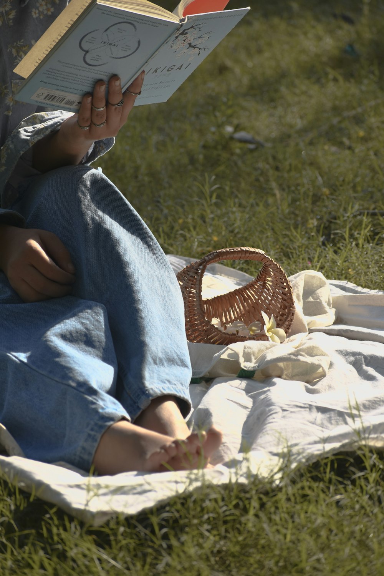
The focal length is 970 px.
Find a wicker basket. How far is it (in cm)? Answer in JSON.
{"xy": [237, 299], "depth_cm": 151.6}
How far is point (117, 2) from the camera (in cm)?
107.9
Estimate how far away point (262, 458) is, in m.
1.031
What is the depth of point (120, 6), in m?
1.078
